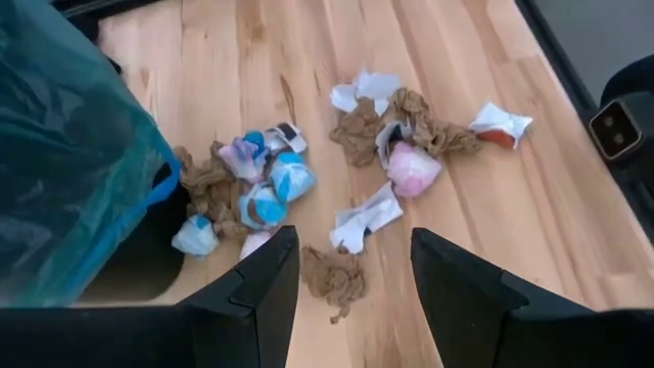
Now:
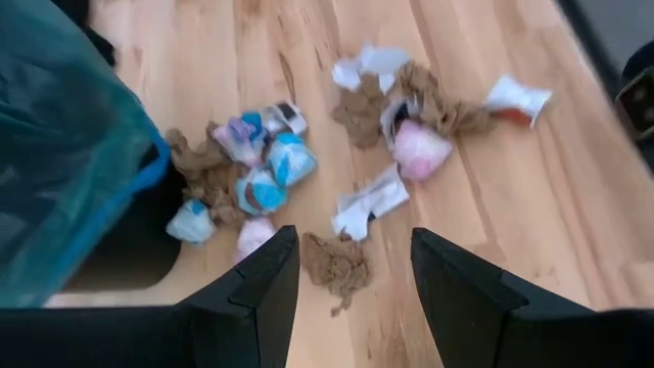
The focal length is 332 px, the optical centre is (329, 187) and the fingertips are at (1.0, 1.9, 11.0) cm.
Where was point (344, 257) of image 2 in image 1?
[342, 269]
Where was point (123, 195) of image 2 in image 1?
[138, 209]
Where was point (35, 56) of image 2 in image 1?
[70, 83]
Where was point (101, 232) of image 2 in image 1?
[118, 244]
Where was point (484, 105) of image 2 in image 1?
[472, 128]
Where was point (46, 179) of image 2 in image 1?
[71, 193]
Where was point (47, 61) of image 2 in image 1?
[80, 87]
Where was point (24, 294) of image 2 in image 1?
[48, 299]
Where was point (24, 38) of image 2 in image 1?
[60, 67]
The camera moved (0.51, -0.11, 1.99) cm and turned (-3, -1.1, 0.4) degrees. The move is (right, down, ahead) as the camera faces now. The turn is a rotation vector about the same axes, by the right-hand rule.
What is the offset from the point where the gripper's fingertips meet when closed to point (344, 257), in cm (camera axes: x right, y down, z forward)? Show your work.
Match in image 1: (342, 269)
Lens distortion: small
With the camera's turn undone = (342, 269) rotated by (3, 1.1, -0.4) degrees = (349, 251)
Shift in y = 251 − 257 = -6 px, too small to triangulate
Depth by eye ≈ 30.0 cm
Right of the camera = (x − centre x) × depth ÷ focal length = (344 − 329) × 30.0 ÷ 332 = 1.4 cm
Down from the camera = (y − centre y) × depth ÷ focal length = (257 − 187) × 30.0 ÷ 332 = 6.3 cm
Offset = (right, down, depth) − fingertips = (1.4, 6.3, 30.0) − (1.0, 1.9, 11.0) = (0.4, 4.4, 19.0) cm
Between the fingers? no
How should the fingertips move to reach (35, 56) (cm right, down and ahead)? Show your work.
Match in image 1: (70, 83)
Lens distortion: small
With the camera's turn undone = (70, 83) rotated by (3, 1.1, -0.4) degrees = (75, 67)
Shift in x = 75 − 35 = 40 px
Pixels from centre = 75 − 329 = -254 px
Depth = (focal length × move right − pixels from centre × move ahead) ÷ shift = (332 × 0.51 − (-254) × 1.99) ÷ 40 = (169.32 − (-505.46)) ÷ 40 = 674.78 ÷ 40 = 16.9 cm
Right of the camera ≈ -15.2 cm
Down from the camera ≈ -6.7 cm
Offset = (right, down, depth) − fingertips = (-15.2, -6.7, 16.9) − (1.0, 1.9, 11.0) = (-16.2, -8.6, 5.9) cm
Between the fingers? no
